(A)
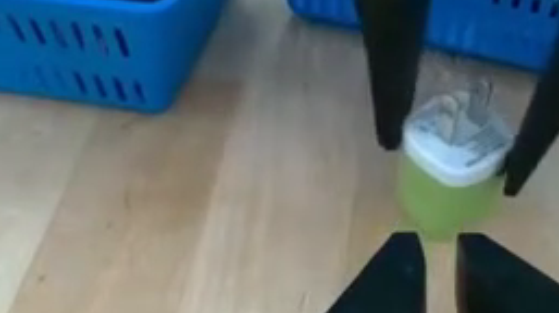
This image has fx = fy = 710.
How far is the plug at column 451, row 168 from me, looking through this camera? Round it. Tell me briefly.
Roughly 8 in.
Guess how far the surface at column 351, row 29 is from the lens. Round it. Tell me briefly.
11 in, roughly.
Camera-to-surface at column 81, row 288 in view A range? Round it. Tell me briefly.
About 8 in from the camera.
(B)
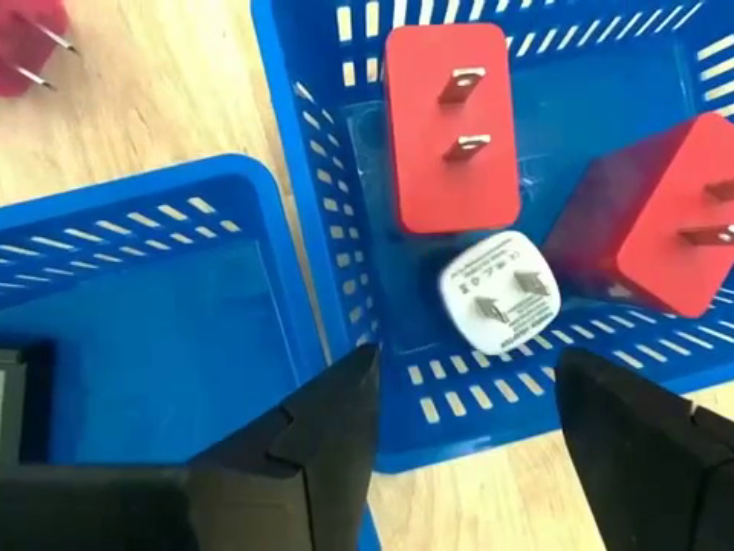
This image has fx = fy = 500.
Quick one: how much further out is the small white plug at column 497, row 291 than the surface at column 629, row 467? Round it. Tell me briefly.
2 in farther.
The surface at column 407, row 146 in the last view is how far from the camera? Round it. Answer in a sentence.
Its depth is about 4 in.
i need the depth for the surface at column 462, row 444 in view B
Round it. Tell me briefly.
Around 4 in.
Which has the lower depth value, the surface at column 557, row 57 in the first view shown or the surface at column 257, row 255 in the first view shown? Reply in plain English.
The surface at column 557, row 57 in the first view shown, it seems.
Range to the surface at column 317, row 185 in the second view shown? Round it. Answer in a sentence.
I'd estimate 4 in.
